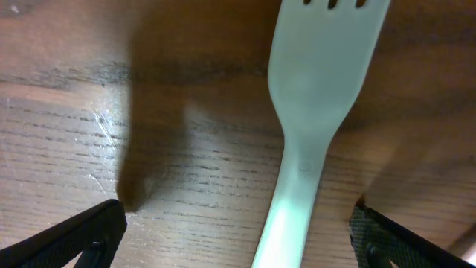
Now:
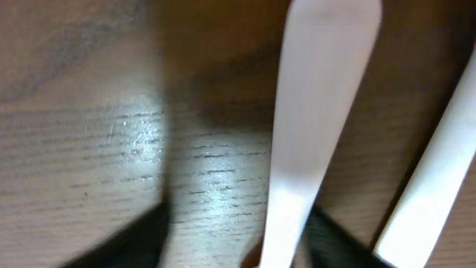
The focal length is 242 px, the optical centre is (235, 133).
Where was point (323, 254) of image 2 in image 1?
on the gripper
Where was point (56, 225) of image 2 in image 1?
[235, 239]
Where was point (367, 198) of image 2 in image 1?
out of view
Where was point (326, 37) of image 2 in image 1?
out of view
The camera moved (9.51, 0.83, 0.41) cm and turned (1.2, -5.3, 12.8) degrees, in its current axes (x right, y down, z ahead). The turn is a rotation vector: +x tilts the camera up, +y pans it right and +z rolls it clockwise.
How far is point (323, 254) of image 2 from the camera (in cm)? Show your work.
In image 1: it moves with the camera, so can't triangulate
Depth: about 7.8 cm
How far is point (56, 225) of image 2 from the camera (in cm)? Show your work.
In image 1: (235, 239)
Lens distortion: small
Corrected for the turn = (235, 239) rotated by (-1.2, 5.3, -12.8) degrees = (282, 241)
Parallax in x = 282 - 56 = 226 px
Pixels from centre = 282 - 235 = 47 px
Depth = (focal length * move right - pixels from centre * move ahead) / parallax = (242 * 9.51 - 47 * 0.41) / 226 = (2301.42 - 19.27) / 226 = 2282.15 / 226 = 10.1 cm
